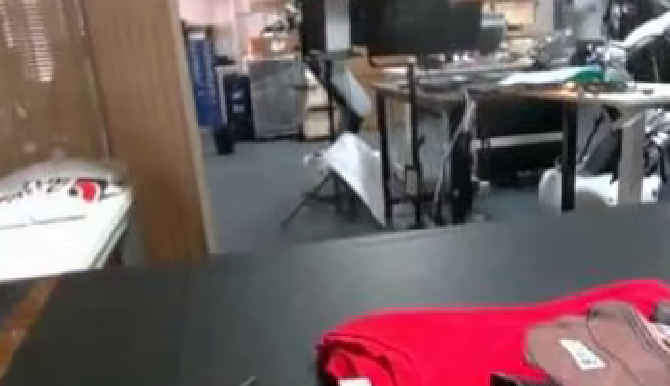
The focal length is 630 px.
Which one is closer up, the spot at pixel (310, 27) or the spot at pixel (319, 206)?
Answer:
the spot at pixel (310, 27)
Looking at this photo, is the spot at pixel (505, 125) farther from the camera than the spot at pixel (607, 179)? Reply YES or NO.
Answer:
YES
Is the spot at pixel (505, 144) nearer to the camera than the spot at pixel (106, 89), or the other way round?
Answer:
the spot at pixel (106, 89)
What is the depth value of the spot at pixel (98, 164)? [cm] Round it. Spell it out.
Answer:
one hundred nineteen centimetres
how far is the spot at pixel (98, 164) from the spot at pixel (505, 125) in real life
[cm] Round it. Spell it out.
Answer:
three hundred thirty-nine centimetres
